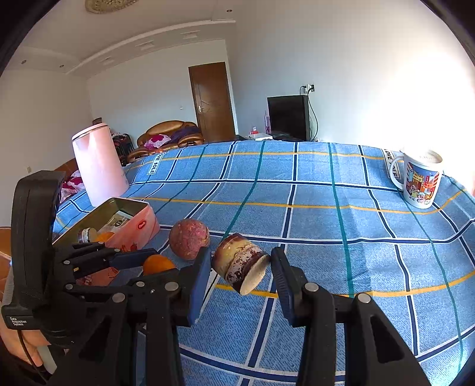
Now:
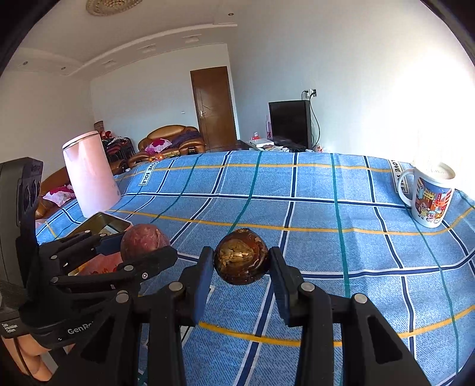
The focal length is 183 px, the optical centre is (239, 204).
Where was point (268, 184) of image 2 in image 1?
[271, 170]
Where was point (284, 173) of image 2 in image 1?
[286, 160]
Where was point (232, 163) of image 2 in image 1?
[237, 151]
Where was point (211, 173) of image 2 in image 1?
[218, 161]
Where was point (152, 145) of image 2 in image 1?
[151, 141]
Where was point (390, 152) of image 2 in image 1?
[386, 145]
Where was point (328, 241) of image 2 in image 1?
[327, 215]
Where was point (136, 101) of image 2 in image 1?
[134, 98]
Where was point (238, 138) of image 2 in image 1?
[236, 133]
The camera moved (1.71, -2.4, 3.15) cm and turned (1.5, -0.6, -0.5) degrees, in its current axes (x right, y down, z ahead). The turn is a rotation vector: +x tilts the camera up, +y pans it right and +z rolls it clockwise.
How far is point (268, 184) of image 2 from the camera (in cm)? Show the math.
Same point in image 1: (271, 170)
Lens distortion: small
Without the rotation = (271, 170) rotated by (-1.5, 0.6, 0.5) degrees = (273, 175)
Disparity in y = 175 - 184 = -9 px, too small to triangulate
Depth: about 34.3 cm
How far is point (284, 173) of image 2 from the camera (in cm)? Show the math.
Same point in image 1: (286, 160)
Lens distortion: small
Without the rotation = (286, 160) rotated by (-1.5, 0.6, 0.5) degrees = (288, 165)
Disparity in y = 165 - 173 = -8 px, too small to triangulate
Depth: about 34.7 cm
